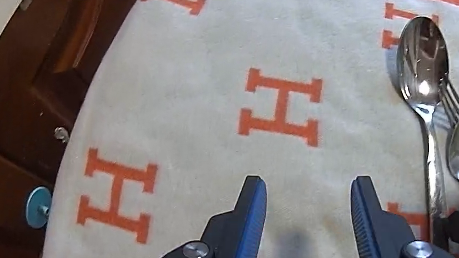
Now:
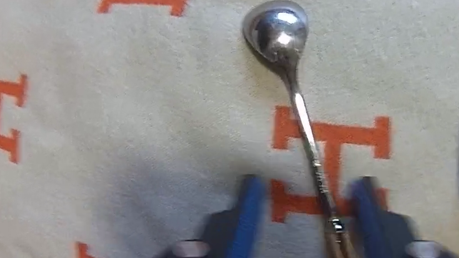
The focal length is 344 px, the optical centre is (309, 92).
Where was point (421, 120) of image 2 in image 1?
out of view
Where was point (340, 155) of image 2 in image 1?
out of view
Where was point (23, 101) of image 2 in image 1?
[321, 97]
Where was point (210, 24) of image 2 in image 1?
[457, 67]
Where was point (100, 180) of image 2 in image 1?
[409, 153]
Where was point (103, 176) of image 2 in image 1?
[411, 151]
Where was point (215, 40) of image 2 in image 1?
out of view
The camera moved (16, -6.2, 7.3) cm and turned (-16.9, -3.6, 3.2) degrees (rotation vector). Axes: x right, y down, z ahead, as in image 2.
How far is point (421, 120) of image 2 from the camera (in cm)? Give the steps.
Match in image 1: out of view, so can't triangulate
Estimated depth ≈ 13.3 cm
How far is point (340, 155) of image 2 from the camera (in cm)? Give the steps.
Match in image 1: out of view, so can't triangulate
Estimated depth ≈ 12.8 cm
